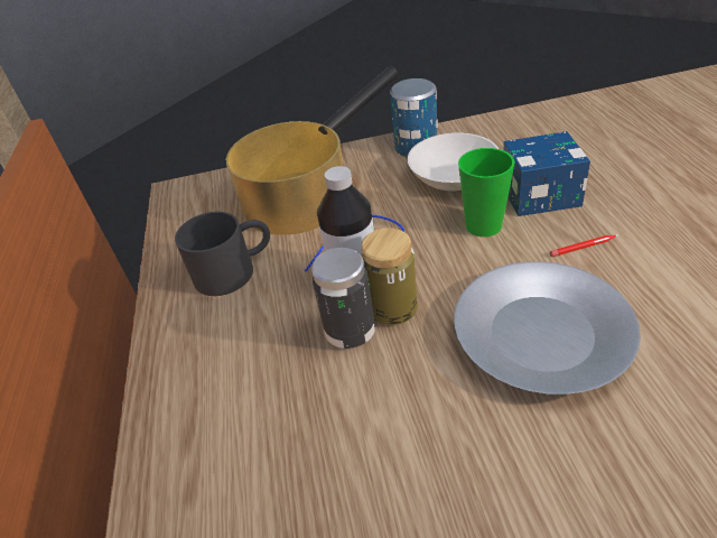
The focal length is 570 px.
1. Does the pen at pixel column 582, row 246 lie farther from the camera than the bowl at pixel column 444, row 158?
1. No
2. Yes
1
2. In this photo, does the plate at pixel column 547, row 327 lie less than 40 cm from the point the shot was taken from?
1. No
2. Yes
1
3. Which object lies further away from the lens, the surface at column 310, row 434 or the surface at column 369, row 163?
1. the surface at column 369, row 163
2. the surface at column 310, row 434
1
